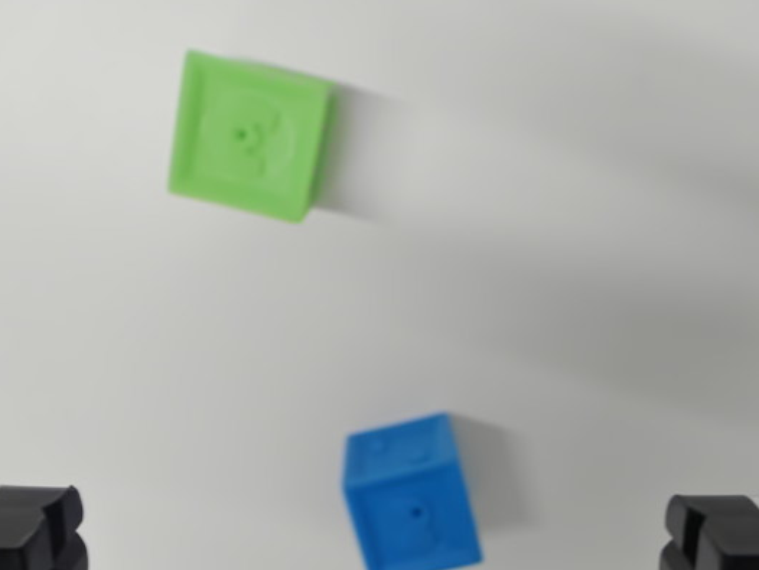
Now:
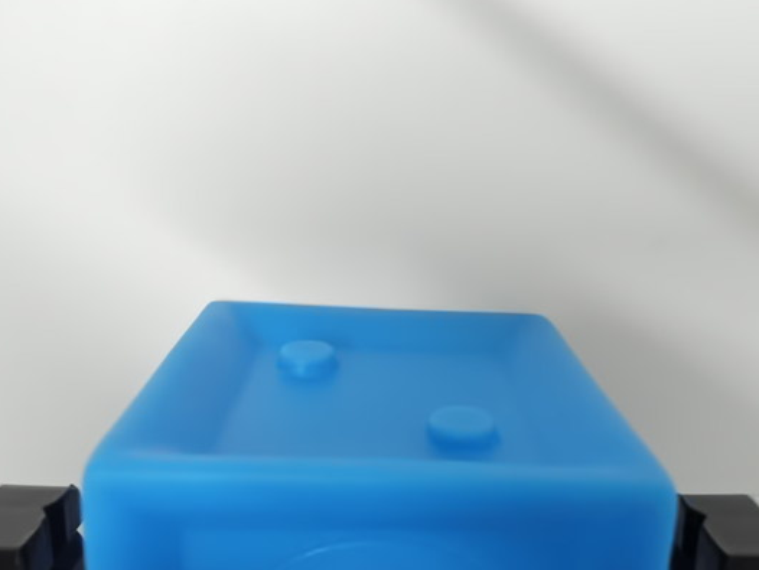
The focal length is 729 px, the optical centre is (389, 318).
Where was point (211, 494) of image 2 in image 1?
[367, 484]
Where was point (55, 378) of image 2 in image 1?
[308, 471]
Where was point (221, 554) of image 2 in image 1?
[372, 496]
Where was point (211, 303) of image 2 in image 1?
[348, 436]
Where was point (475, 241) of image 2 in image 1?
[419, 396]
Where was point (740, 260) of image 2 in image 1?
[499, 379]
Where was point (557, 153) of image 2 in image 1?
[434, 366]
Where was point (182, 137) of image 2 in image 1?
[327, 393]
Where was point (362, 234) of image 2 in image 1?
[385, 404]
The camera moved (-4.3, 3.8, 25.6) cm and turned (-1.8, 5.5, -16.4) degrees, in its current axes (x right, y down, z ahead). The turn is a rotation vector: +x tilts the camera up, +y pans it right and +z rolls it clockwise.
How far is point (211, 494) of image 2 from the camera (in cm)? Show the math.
Match in image 1: (367, 484)
Lens distortion: small
Without the rotation = (367, 484) rotated by (1.8, -5.5, 16.4) degrees = (255, 439)
Shift in y = 439 - 494 = -55 px
Pixels from centre = 439 - 318 = 121 px
Depth = (focal length · move down - pixels from centre · move ahead) / shift = (729 · 3.8 - 121 · 25.6) / (-55) = (2770.2 - 3097.6) / (-55) = -327.4 / (-55) = 6.0 cm
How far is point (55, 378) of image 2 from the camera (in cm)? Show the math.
Match in image 1: (308, 471)
Lens distortion: small
Without the rotation = (308, 471) rotated by (1.8, -5.5, 16.4) degrees = (200, 411)
Shift in x = 200 - 55 = 145 px
Pixels from centre = 200 - 389 = -189 px
Depth = (focal length · move right - pixels from centre · move ahead) / shift = (729 · (-4.3) - (-189) · 25.6) / 145 = (-3134.7 - (-4838.4)) / 145 = 1703.7 / 145 = 11.7 cm
